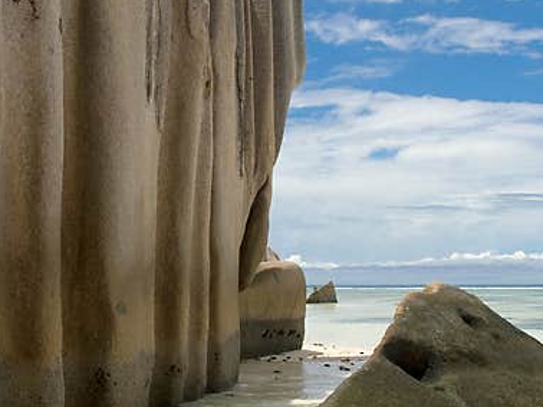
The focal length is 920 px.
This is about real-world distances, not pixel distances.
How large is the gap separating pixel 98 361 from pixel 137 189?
1.12 metres

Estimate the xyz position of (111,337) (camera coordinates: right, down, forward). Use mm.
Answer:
(-980, 817, 5551)

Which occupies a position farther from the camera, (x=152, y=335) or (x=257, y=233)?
(x=257, y=233)

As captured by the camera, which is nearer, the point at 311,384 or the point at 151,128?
the point at 151,128

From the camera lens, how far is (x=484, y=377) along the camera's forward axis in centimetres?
337

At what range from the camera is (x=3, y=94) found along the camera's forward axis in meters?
4.52

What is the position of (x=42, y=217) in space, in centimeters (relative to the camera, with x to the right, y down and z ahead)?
(-122, 8, 488)

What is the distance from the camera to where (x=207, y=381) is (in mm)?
7778

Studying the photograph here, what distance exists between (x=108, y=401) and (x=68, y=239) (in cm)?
102

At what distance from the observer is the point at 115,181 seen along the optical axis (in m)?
5.55

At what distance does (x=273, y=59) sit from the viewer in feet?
33.4

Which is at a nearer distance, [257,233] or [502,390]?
[502,390]

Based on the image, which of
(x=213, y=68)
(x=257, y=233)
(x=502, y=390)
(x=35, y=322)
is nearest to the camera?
(x=502, y=390)

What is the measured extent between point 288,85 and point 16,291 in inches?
250

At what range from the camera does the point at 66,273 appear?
215 inches

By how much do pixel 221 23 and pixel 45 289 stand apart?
3648mm

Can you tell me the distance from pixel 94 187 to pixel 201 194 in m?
2.12

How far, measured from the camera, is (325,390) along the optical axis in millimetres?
8013

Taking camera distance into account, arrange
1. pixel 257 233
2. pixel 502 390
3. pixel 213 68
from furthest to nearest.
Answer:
pixel 257 233, pixel 213 68, pixel 502 390

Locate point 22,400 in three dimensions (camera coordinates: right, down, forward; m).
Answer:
(-1.30, 1.02, 4.70)

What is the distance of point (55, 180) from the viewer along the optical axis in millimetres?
4935

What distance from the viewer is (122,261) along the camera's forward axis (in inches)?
224

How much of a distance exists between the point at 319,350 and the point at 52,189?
7.99 m
